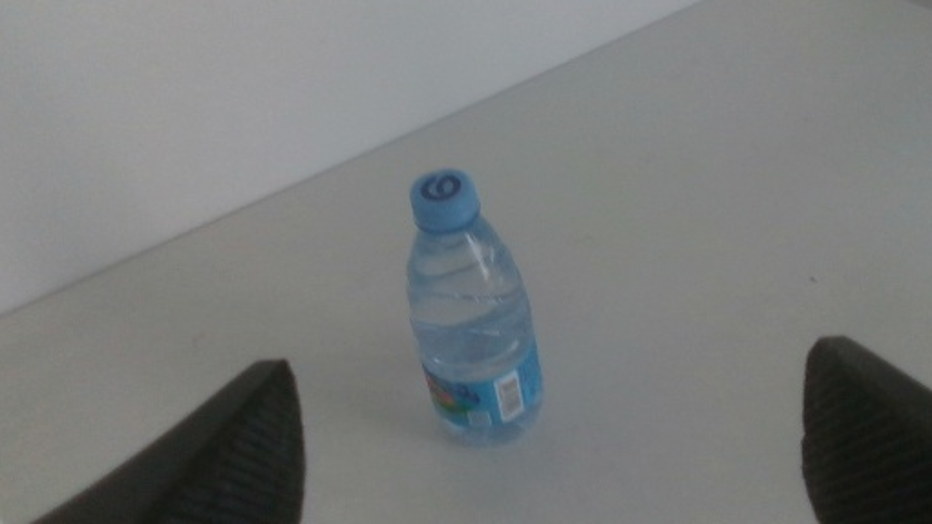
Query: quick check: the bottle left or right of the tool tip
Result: Easy: left.
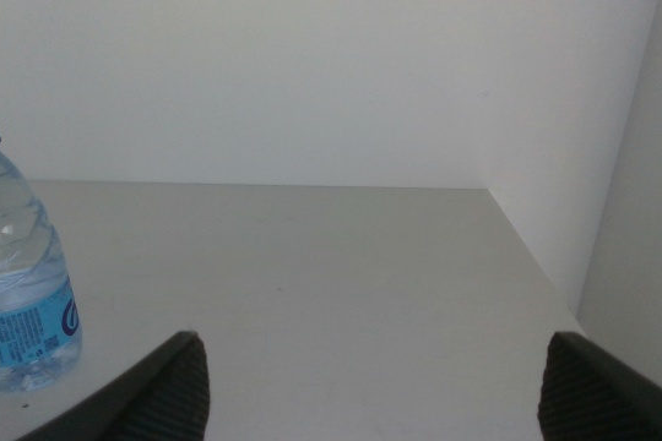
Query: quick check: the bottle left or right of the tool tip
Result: Easy: left.
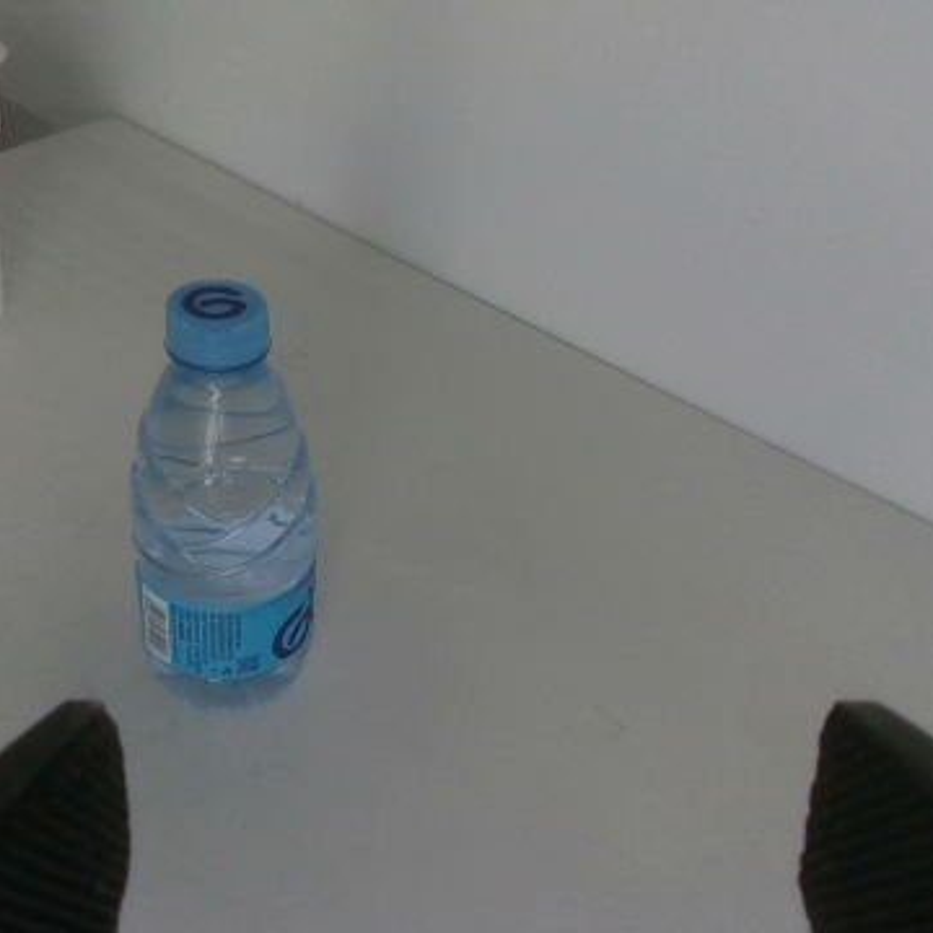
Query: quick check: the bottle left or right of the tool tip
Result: Easy: left.
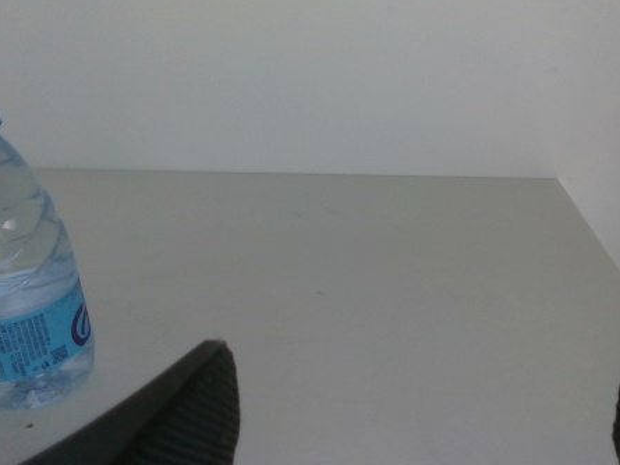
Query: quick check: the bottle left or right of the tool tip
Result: Easy: left.
